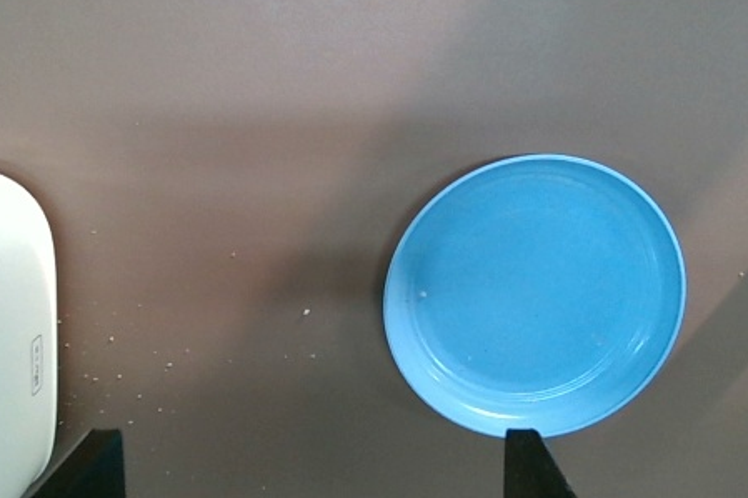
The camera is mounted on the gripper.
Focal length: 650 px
Question: If the image were flipped top to bottom before planning, on which side, left or right, would the blue plate at pixel 535,287 appear?
Answer: right

Question: If you stood in front of the camera looking at it, would the blue plate at pixel 535,287 be on your right?
Answer: no

